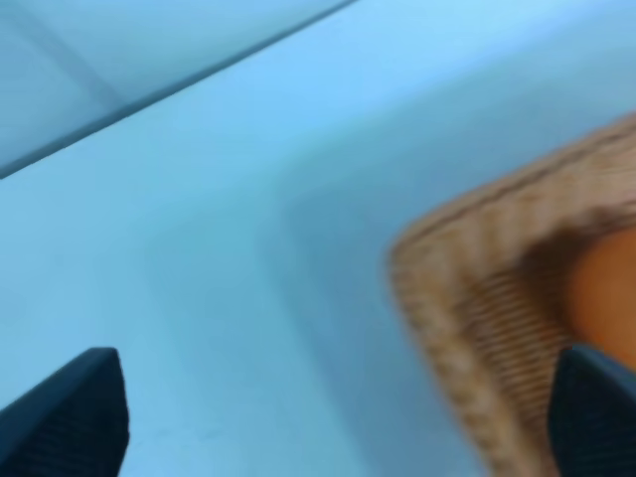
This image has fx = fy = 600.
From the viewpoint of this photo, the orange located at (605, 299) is 12.9 in away.
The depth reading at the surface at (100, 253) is 16.4 in.
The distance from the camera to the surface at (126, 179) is 16.8 in.
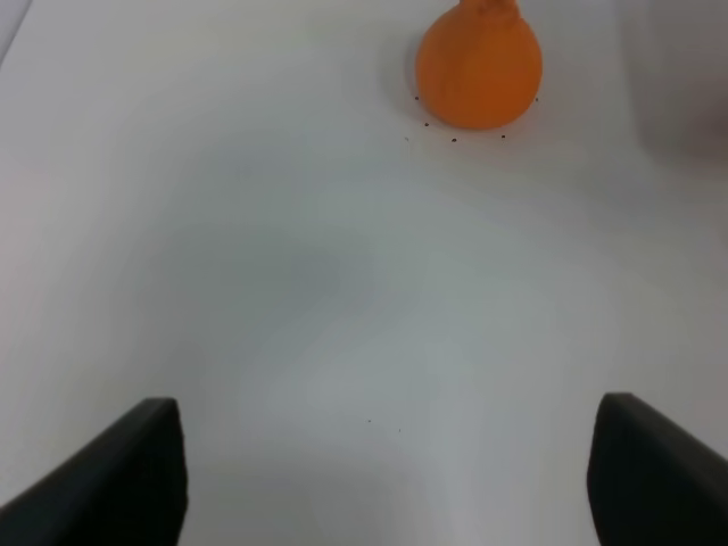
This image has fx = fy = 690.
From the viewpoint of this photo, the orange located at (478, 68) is 16.8 in away.
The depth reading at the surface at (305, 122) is 19.1 in.
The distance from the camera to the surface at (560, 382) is 14.8 in.
